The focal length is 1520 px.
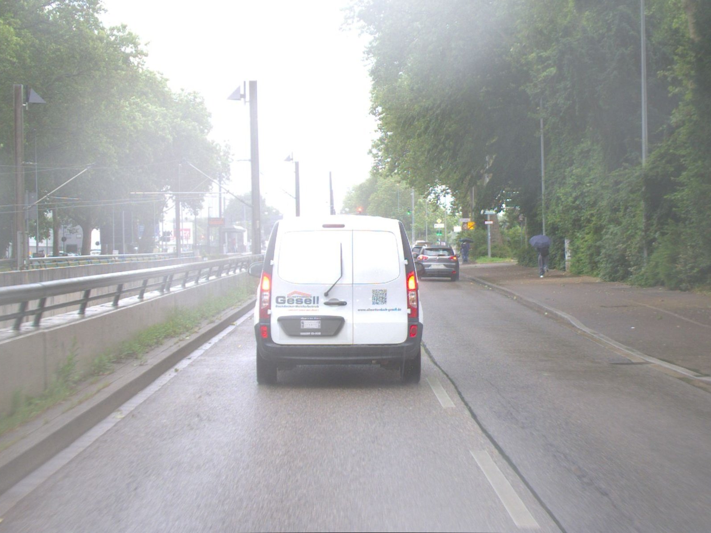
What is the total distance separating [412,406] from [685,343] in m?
9.28

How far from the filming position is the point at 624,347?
2235 cm

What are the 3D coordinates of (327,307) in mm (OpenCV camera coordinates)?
(-278, 403, 14995)

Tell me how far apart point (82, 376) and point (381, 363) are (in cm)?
297

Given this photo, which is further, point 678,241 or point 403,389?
point 678,241

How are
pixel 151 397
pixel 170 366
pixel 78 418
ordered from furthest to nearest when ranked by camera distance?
1. pixel 170 366
2. pixel 151 397
3. pixel 78 418

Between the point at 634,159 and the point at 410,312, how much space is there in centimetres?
3688

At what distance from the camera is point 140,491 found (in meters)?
9.21

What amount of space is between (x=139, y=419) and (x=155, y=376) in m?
2.65

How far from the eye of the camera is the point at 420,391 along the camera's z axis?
50.0 feet

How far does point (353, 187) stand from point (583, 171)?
4834 centimetres

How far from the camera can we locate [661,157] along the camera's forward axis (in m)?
43.9

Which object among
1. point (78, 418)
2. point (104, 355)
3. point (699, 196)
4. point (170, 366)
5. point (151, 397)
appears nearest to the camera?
point (78, 418)

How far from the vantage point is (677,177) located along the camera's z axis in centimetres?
4313

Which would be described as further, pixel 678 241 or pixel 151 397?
pixel 678 241

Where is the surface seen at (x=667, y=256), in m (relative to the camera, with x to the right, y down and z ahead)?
(8.57, -0.27, 41.79)

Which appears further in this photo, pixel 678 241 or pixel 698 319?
pixel 678 241

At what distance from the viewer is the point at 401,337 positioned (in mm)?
15023

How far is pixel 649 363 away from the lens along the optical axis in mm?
19831

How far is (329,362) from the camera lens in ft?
49.1

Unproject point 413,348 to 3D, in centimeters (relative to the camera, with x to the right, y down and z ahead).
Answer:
(57, 80, 1502)

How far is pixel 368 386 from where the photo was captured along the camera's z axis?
52.3 feet

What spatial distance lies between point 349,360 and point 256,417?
179 cm
